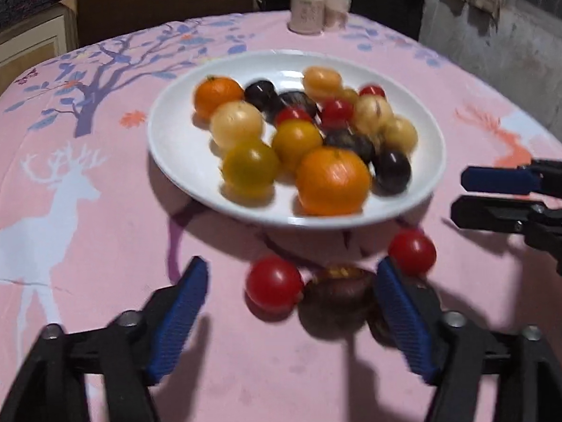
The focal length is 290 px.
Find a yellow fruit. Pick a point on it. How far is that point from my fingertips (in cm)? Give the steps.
Where the fingertips would meet: pixel (290, 264), depth ≈ 13.1 cm
Yellow fruit: pixel (236, 123), depth ≈ 21.2 cm
Forward = object depth − fingertip depth = 21.2 − 13.1 = 8.1 cm
Right of the fingertips ≈ -4.1 cm
Down from the fingertips ≈ -8.4 cm
Straight-line distance = √(forward² + right² + down²) = √(8.1² + (-4.1)² + (-8.4)²) = 12.4 cm
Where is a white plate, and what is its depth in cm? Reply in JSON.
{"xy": [178, 146], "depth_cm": 22.1}
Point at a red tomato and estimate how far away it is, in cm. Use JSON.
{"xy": [412, 251], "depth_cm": 15.7}
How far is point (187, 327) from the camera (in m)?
0.085
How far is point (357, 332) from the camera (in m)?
0.144
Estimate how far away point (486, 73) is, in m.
1.258
